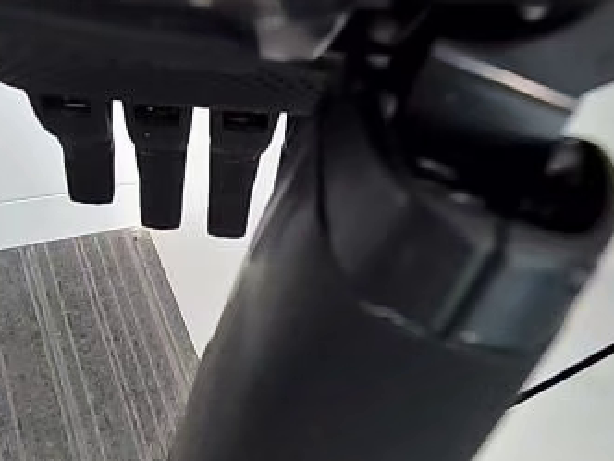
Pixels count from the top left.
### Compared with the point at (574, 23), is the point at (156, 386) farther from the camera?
yes

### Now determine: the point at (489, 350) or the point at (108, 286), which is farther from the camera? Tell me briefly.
The point at (108, 286), by depth.

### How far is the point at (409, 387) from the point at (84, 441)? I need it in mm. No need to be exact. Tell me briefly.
Looks like 642 mm.

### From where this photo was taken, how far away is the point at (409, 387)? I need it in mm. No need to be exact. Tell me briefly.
65 mm.

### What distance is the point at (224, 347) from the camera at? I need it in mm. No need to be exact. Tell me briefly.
It's about 73 mm away.

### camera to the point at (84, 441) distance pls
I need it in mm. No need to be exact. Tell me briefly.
The camera is 607 mm from the point at (84, 441).

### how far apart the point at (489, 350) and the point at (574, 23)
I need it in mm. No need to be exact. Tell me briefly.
34 mm or so.

